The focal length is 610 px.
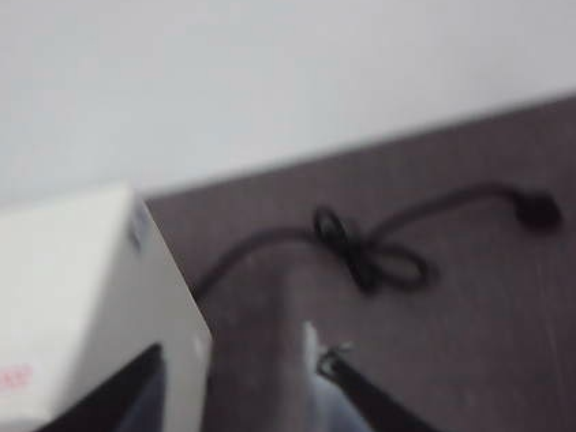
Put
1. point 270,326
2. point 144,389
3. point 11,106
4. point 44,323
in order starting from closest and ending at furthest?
point 144,389 < point 44,323 < point 270,326 < point 11,106

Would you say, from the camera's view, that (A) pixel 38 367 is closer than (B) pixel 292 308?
Yes

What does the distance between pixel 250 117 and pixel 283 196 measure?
113 mm

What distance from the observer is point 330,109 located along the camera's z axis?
77.3 centimetres

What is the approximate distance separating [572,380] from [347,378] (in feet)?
1.344

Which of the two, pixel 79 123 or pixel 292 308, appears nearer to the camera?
pixel 292 308

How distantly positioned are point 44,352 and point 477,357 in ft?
1.089

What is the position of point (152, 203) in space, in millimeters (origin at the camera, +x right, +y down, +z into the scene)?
(-182, -17, 813)

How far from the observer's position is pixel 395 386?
0.491 metres

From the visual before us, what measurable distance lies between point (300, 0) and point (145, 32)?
6.96 inches

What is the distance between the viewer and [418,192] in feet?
2.238

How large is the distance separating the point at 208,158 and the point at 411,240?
313 millimetres

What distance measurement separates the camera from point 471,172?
68.6 centimetres

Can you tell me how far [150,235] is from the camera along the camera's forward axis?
43.8cm

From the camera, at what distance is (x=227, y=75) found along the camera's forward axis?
737 mm

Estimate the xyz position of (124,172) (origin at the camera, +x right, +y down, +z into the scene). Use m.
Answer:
(-0.220, -0.059, 0.817)

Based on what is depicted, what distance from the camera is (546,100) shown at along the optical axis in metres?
0.766

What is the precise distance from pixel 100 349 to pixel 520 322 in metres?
0.341

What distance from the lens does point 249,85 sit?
74.7 cm

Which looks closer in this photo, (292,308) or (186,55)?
(292,308)

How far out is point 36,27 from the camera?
0.683 metres

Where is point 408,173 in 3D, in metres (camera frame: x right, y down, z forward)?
(0.137, -0.048, 0.715)

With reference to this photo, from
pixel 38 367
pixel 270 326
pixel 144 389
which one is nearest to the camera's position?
pixel 144 389
